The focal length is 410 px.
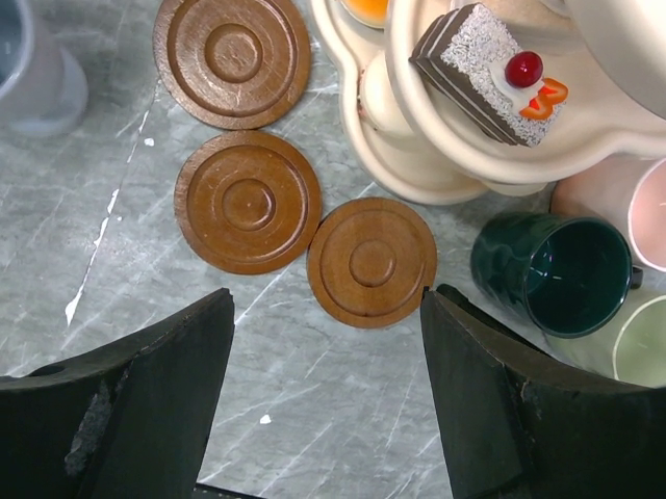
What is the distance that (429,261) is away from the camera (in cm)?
34.4

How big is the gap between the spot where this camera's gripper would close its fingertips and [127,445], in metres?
0.083

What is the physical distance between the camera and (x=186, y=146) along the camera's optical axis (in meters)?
0.304

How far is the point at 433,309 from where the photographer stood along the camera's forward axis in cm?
12.7

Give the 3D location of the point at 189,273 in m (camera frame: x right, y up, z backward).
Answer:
(-0.118, -0.021, -0.319)

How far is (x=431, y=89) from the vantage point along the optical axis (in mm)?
197

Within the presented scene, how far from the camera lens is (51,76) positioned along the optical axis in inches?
8.94

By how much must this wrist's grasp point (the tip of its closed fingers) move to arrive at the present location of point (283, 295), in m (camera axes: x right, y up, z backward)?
(-0.042, -0.021, -0.187)

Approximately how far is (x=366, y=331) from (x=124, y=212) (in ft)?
0.705

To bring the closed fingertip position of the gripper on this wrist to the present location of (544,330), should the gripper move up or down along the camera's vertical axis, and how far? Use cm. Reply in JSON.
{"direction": "down", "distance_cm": 4.0}

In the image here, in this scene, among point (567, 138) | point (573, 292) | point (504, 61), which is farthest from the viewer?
point (573, 292)

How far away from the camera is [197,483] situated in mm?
350

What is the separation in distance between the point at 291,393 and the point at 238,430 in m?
0.055

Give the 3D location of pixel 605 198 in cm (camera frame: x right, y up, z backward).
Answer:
(19.8, 3.7, -30.4)

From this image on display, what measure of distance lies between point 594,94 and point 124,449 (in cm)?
23.9

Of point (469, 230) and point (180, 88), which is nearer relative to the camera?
point (180, 88)

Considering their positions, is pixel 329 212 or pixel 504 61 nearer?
pixel 504 61

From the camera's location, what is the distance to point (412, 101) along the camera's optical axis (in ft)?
0.638

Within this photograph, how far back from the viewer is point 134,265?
0.311 metres

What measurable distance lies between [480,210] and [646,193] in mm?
136

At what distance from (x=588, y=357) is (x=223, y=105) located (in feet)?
1.119

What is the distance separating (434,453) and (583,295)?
201 millimetres

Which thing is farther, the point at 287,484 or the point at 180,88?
the point at 287,484

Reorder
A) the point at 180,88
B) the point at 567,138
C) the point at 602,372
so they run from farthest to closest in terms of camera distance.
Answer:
the point at 602,372, the point at 180,88, the point at 567,138

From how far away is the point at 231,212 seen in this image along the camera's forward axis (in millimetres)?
312

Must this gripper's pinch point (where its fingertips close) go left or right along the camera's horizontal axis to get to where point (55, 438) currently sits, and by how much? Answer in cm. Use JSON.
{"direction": "left", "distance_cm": 3.6}

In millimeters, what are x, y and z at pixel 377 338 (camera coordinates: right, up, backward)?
(32, -80, -358)
